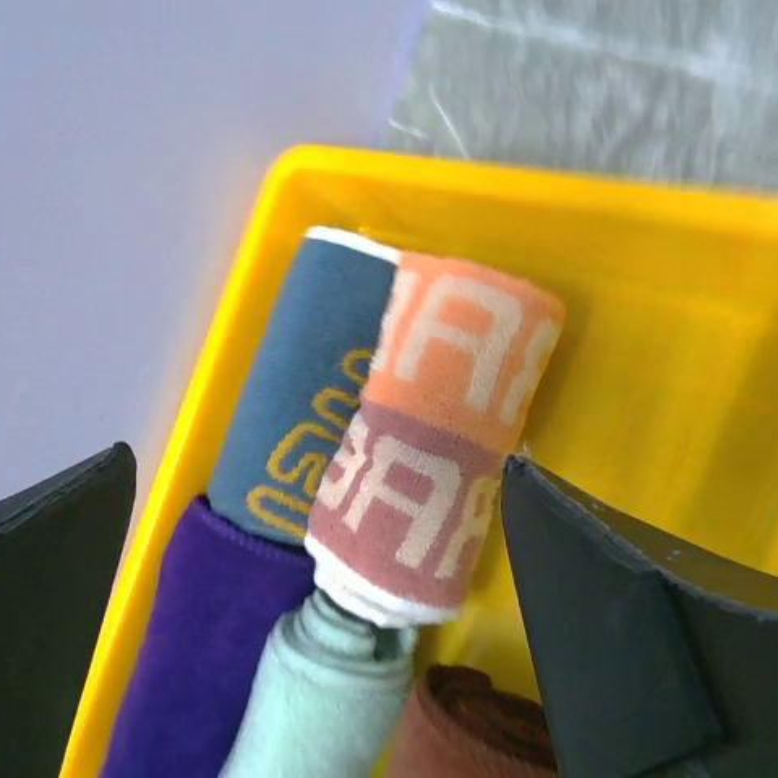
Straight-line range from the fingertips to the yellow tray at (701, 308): 169 millimetres.
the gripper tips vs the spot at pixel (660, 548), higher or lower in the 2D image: Higher.
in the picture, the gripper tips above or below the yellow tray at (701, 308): Below.
